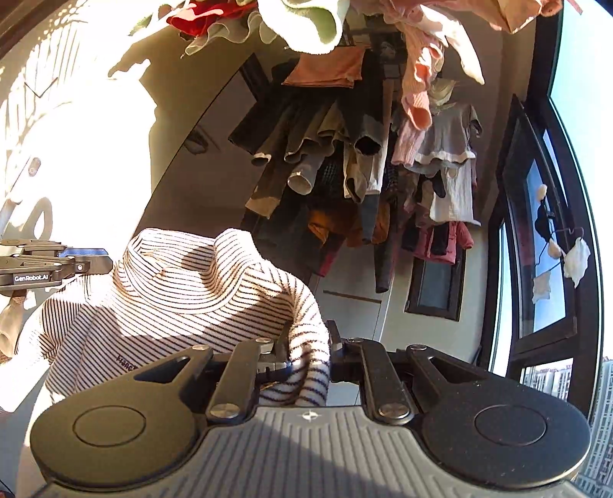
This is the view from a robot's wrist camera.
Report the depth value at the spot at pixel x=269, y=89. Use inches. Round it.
40
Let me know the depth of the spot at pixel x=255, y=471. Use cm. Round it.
4
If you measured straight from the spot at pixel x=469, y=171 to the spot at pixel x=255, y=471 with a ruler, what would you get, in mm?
1353
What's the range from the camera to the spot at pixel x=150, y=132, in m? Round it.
0.77
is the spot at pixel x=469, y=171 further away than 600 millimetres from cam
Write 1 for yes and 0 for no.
1
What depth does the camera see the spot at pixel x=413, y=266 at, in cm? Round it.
228
